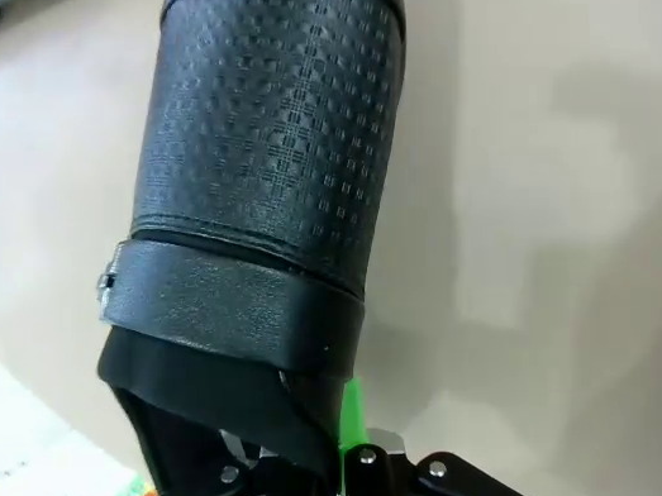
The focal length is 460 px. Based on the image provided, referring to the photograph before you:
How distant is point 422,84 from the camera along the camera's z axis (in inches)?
6.49

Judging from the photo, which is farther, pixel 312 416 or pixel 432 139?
pixel 432 139

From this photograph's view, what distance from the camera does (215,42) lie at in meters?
0.101

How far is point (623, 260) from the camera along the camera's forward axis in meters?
0.143

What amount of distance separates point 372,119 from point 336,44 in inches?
0.81

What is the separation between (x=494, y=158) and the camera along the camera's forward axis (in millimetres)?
159

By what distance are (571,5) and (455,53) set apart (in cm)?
4.8

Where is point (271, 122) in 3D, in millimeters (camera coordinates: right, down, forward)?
(-13, -28, 101)

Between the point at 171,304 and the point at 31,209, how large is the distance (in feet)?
1.091

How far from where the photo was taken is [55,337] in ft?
1.187

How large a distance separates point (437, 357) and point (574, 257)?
0.234 feet

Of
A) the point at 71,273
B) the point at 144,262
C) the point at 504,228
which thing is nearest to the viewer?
the point at 144,262

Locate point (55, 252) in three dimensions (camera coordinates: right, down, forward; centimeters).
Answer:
(-22.2, 0.1, 32.5)

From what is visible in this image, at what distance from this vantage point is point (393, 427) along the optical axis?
20.7cm

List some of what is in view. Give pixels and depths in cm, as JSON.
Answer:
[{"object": "black shoe", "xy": [265, 155], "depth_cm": 10.1}]

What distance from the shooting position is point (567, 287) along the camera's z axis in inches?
6.11

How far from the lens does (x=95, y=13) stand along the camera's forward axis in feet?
0.799

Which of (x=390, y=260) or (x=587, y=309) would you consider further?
(x=390, y=260)
